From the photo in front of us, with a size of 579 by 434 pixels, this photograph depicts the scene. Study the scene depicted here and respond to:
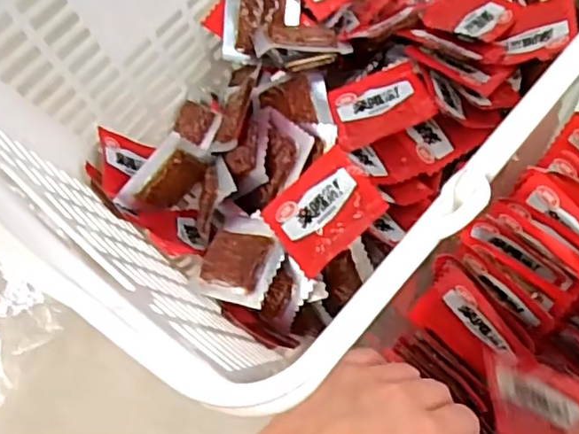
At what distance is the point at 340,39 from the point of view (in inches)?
18.71

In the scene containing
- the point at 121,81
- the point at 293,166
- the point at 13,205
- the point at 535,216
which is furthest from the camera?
the point at 121,81

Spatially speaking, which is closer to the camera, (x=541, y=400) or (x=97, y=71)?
(x=541, y=400)

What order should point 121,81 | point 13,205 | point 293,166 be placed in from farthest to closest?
point 121,81 → point 293,166 → point 13,205

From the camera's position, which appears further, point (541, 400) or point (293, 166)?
point (293, 166)

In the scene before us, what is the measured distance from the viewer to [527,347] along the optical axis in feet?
1.16

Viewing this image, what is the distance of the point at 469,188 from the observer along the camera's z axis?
0.26 meters

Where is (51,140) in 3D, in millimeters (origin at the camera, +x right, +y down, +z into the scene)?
(-190, -61, 516)

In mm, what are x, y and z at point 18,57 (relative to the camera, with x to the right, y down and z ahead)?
(-171, -101, 407)

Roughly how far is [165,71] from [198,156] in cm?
7.8

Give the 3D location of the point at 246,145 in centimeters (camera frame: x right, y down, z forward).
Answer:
(-3.1, -5.1, 45.4)

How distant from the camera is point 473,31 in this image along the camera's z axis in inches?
19.02

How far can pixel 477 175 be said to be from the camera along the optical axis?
0.26m

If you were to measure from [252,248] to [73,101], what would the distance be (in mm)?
170

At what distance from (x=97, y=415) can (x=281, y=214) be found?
0.23 meters

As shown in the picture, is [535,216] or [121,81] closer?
[535,216]

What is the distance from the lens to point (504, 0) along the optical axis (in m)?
0.50

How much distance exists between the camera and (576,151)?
0.39 meters

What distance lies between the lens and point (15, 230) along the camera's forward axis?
281mm

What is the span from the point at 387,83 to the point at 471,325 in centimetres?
18.9

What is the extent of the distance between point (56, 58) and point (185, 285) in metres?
0.17

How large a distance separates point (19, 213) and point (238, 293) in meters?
0.15

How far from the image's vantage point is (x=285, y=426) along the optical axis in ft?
0.89
